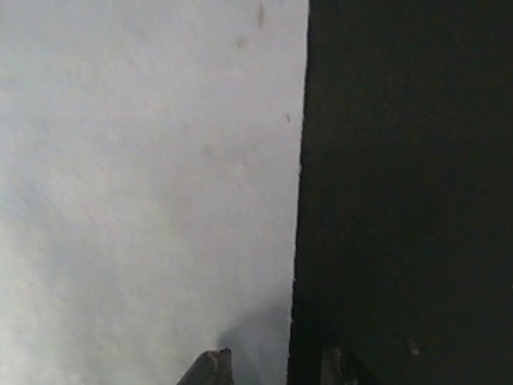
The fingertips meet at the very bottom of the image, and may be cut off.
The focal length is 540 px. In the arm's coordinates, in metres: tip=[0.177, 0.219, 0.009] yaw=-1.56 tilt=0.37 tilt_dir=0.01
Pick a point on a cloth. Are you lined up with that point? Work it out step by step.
Cloth: at (67, 36)
Going straight down, the gripper lands at: (278, 377)
Gap right in the picture ≈ -0.035 m
Gap up in the picture ≈ 0.060 m
Picture right, in the arm's axes = (cos(yaw), sin(yaw)) = (cos(-1.56), sin(-1.56)) = (0.011, -1.000)
Picture up, in the arm's axes = (-sin(yaw), cos(yaw)) = (1.000, 0.011)
Move = gap right × picture right + gap up × picture up = -0.035 × (0.011, -1.000) + 0.060 × (1.000, 0.011) = (0.060, 0.036) m
New position = tip + move = (0.177, 0.219) + (0.060, 0.036) = (0.237, 0.255) m
Distance to move = √(0.060² + 0.036²) = 0.070 m
Lined up (within 0.02 m)? 0.070 ≥ 0.02, so no
